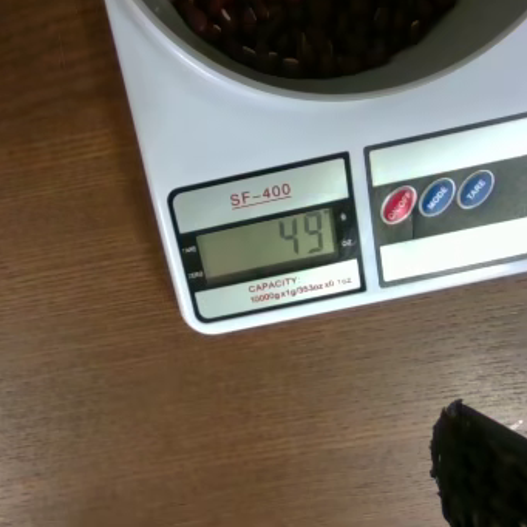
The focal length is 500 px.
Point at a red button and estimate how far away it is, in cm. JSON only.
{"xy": [401, 200], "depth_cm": 18.8}
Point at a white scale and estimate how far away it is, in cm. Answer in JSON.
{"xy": [339, 204], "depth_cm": 18.9}
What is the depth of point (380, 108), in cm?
17.8
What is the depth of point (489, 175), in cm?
18.5
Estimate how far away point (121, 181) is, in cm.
20.8
